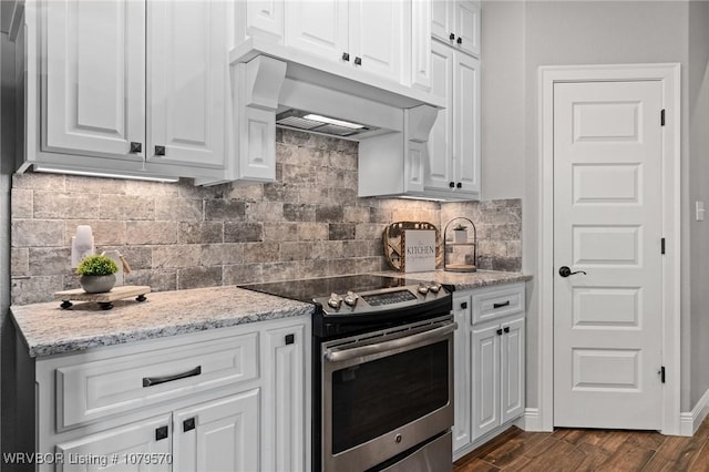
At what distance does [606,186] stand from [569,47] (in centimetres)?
96

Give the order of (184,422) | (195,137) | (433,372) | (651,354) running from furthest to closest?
(651,354) > (433,372) > (195,137) > (184,422)

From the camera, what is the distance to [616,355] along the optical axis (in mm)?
2943

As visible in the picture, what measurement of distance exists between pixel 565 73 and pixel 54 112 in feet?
9.46

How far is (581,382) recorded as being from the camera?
2973 millimetres

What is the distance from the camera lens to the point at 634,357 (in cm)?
293

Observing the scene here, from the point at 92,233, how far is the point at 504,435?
2.61 metres

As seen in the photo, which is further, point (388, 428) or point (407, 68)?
point (407, 68)

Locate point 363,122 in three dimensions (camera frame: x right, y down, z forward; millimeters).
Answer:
(51, -609, 2432)

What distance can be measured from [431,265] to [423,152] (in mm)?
795

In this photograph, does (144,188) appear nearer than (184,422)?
No

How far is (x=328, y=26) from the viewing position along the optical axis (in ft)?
7.42

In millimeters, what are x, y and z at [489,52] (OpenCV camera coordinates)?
(942, -1282, 3170)

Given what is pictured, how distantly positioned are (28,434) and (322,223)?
1.67 meters

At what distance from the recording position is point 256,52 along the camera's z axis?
1.85 metres

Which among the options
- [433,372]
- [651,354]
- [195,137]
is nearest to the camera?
[195,137]

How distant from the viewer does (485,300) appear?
265 cm

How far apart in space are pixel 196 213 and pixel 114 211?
36cm

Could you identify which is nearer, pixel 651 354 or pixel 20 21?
pixel 20 21

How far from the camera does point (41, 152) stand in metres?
1.53

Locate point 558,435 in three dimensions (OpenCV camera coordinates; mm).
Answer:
(1296, 1268, 2873)

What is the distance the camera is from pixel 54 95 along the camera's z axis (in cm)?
154

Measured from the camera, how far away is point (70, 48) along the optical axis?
158 centimetres
